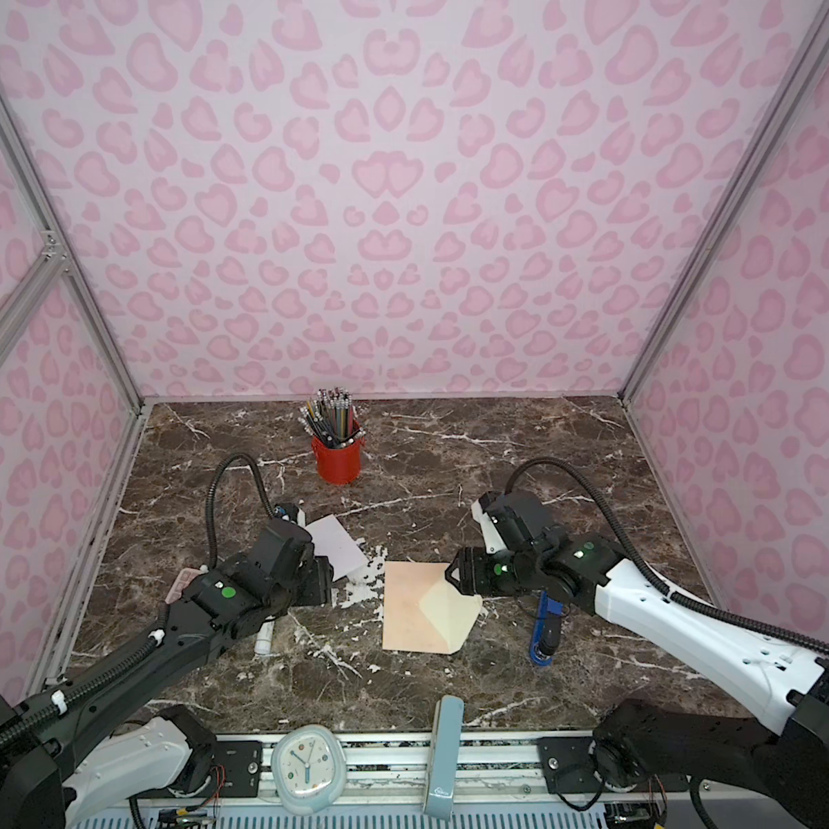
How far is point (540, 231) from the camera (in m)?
0.968
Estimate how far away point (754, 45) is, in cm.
74.9
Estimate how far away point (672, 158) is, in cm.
86.7
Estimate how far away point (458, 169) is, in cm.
88.6
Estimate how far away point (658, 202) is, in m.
0.919
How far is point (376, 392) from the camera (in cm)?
126.3
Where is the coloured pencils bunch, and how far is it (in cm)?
(331, 414), 99.2 cm
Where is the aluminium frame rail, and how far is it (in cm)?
(386, 785), 73.6 cm
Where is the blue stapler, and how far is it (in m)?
(535, 634), 0.871 m
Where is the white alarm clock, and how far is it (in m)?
(310, 763), 0.730 m
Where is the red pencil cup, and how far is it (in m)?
(340, 466), 1.052 m
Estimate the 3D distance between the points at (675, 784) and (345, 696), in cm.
48.2
